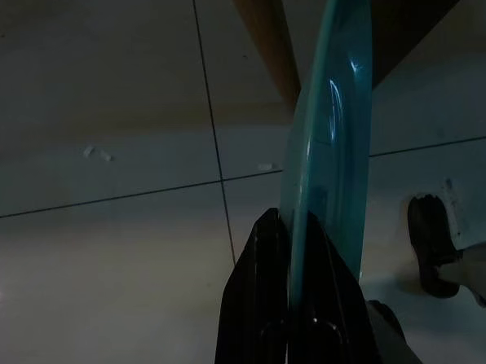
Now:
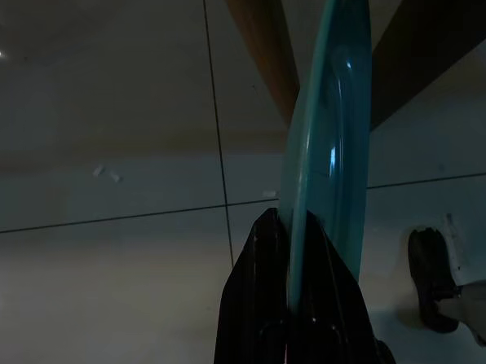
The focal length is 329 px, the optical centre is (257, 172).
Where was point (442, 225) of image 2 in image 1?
[441, 191]
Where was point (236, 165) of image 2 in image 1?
[230, 139]
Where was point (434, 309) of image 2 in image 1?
[434, 275]
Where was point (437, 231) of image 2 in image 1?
[437, 198]
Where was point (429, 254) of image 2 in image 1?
[429, 220]
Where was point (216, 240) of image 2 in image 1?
[213, 216]
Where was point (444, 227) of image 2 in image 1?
[443, 193]
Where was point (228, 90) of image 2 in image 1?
[218, 62]
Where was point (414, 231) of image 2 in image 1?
[414, 199]
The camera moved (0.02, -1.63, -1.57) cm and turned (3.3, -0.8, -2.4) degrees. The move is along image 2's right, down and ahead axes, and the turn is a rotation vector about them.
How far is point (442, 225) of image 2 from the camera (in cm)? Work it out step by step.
In image 1: (441, 191)
Lens distortion: small
Without the rotation = (441, 191) rotated by (-3.3, 0.8, 2.4) degrees = (447, 218)
Disparity in y = 218 - 225 = -7 px, too small to triangulate
Depth by eye ≈ 63.5 cm
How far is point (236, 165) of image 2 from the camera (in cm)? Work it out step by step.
In image 1: (230, 139)
Lens distortion: small
Without the rotation = (230, 139) rotated by (-3.3, 0.8, 2.4) degrees = (236, 157)
Disparity in y = 157 - 165 = -8 px, too small to triangulate
Depth by eye ≈ 67.8 cm
